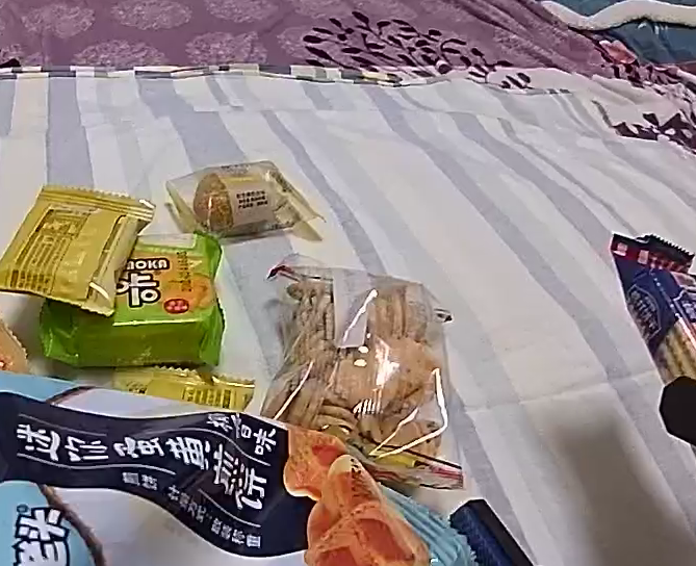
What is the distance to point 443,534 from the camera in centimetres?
10.6

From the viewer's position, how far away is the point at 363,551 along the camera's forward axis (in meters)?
0.09

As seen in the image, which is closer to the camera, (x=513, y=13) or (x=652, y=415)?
(x=652, y=415)

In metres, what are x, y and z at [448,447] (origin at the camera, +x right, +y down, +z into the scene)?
(0.041, 0.063, 0.244)

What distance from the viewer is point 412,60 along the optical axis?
0.75m

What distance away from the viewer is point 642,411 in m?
0.28

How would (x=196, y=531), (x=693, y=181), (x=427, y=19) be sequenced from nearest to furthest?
1. (x=196, y=531)
2. (x=693, y=181)
3. (x=427, y=19)

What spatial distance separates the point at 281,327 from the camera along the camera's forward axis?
0.892 feet

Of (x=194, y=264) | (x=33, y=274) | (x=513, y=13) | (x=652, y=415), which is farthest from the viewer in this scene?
(x=513, y=13)

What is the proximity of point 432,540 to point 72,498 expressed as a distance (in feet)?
0.20

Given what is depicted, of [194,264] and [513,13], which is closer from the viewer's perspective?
[194,264]

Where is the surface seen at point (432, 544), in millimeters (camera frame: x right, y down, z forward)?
(16, 44, 103)

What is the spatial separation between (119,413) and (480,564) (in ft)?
0.21

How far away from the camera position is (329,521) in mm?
96

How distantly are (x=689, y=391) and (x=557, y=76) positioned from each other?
0.75m

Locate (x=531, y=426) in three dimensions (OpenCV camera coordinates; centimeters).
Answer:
(8.0, 5.8, 26.2)

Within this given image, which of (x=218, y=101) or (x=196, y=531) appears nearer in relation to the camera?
(x=196, y=531)

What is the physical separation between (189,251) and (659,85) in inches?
38.51

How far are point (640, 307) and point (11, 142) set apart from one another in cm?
36.1

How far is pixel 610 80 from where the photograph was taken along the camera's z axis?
870 millimetres

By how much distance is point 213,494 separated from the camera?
0.09 metres

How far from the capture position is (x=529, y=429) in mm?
260

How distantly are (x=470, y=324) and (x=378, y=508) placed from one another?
0.682 feet
